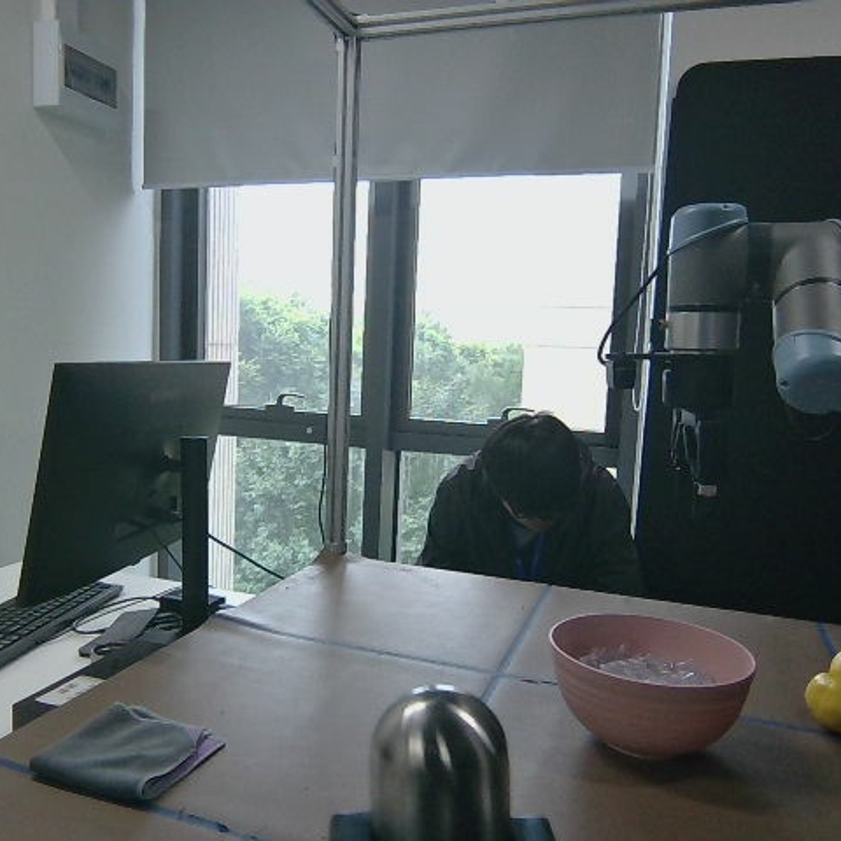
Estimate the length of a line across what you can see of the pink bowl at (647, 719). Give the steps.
True size ~ 17.0 cm
Opposite edges: (559, 686), (749, 686)
Size in pixels = 749 - 559 = 190 px
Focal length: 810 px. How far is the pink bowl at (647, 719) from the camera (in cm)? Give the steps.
Depth = focal length * true size / size in pixels = 810 * 17.0 / 190 = 72.5 cm
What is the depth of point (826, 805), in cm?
70.4
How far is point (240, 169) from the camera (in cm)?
271.0
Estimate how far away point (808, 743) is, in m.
0.82
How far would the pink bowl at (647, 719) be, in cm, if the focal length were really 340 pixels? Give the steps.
Depth = focal length * true size / size in pixels = 340 * 17.0 / 190 = 30.4 cm
